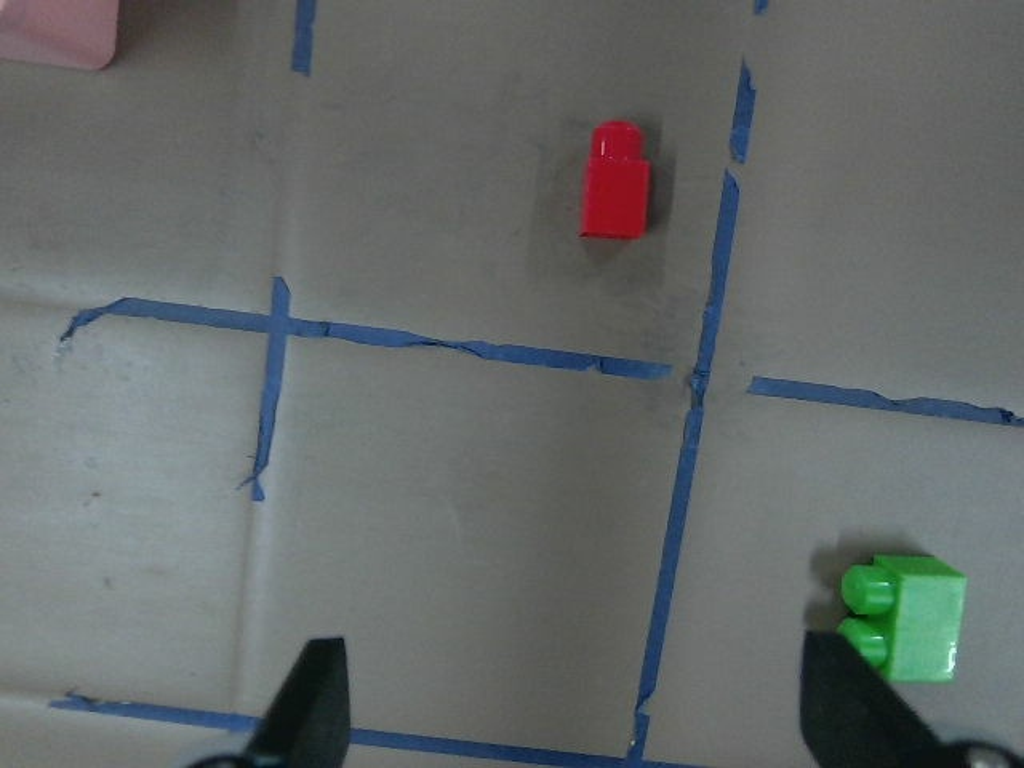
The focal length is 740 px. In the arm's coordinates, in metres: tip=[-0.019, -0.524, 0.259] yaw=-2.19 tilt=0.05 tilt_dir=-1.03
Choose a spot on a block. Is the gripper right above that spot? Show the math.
Block: at (904, 600)
Where the gripper would land: (528, 455)
Offset right in the image ≈ 0.203 m
Offset up in the image ≈ -0.081 m
Image right, in the arm's axes = (cos(yaw), sin(yaw)) = (cos(-2.19), sin(-2.19)) = (-0.580, -0.814)
Image up, in the arm's axes = (-sin(yaw), cos(yaw)) = (0.814, -0.580)
Move = offset right · image right + offset up · image up = 0.203 · (-0.580, -0.814) + (-0.081) · (0.814, -0.580) = (-0.184, -0.118) m
Goal = tip + move = (-0.019, -0.524) + (-0.184, -0.118) = (-0.203, -0.642) m
Length of the move = √((-0.184)² + (-0.118)²) = 0.219 m
Lined up (within 0.02 m)? 0.219 ≥ 0.02, so no
